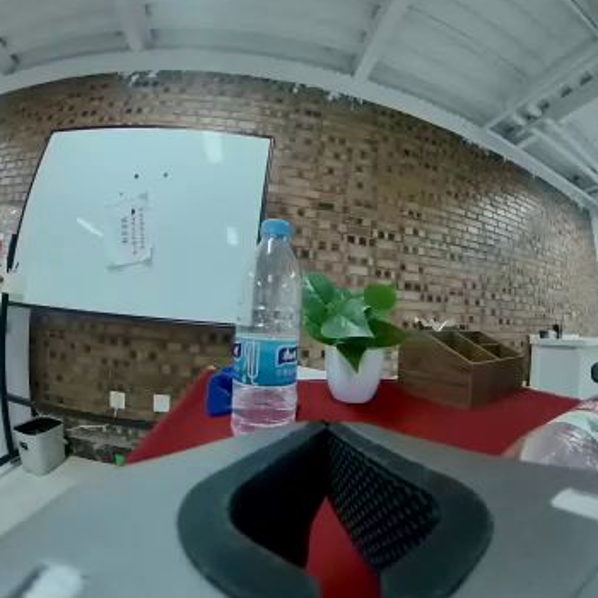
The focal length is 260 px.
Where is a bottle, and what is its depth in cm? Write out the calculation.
Pixel: (267, 328)
Edges: (238, 325), (300, 328)
Apparent size = √((300 - 238)² + (328 - 325)²) = 62 px
Physical size ≈ 5.8 cm
Depth = focal length × physical size / apparent size = 260 × 5.8 / 62 = 24.3 cm
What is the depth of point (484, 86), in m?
1.665
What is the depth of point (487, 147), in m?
2.019
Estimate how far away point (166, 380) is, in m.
1.225
